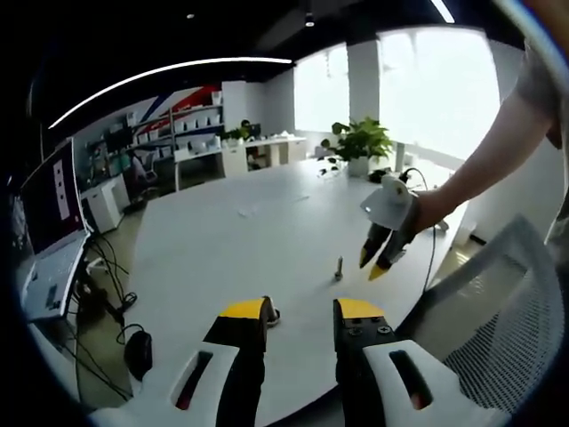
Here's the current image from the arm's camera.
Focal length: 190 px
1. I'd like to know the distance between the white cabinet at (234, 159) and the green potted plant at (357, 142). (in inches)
approx. 98.9 inches
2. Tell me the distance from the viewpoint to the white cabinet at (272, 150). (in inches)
approx. 138.8 inches
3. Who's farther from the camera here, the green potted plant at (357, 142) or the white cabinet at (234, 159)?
the white cabinet
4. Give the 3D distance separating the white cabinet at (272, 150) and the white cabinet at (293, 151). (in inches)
approx. 18.7 inches
